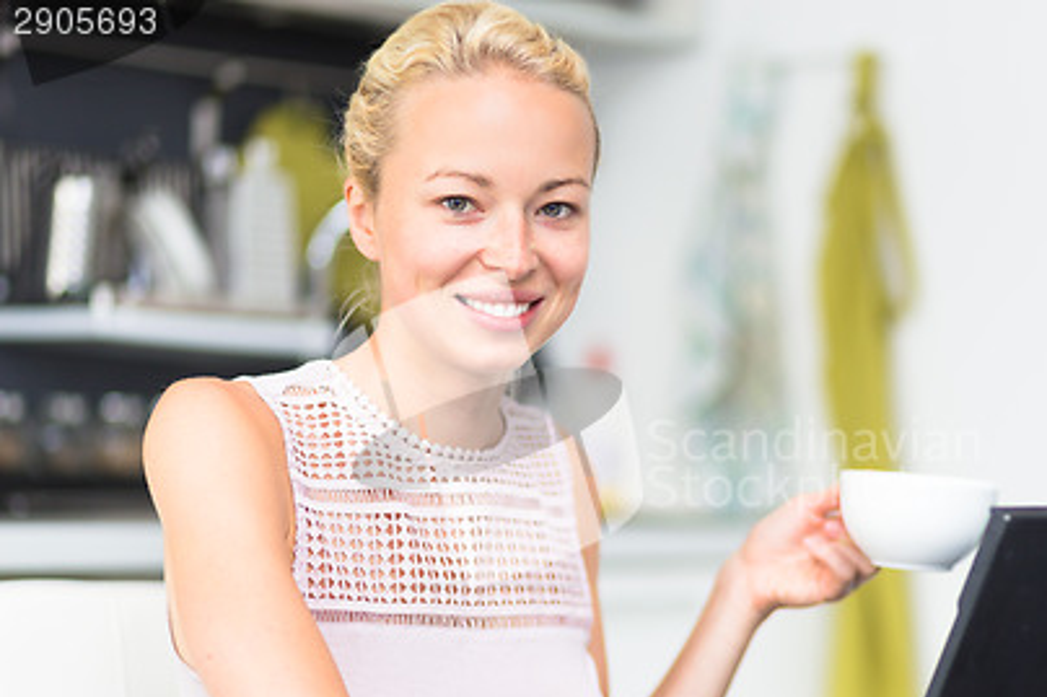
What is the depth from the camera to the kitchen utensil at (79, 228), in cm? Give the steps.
Opposite edges: (84, 173), (84, 298)
Actual size parallel to the image plane ~ 12.4 cm
Size in the image = 298 - 173 = 125 px
Focal length ~ 2750 px
Depth = focal length * actual size / size in the image = 2750 * 12.4 / 125 = 272.8 cm
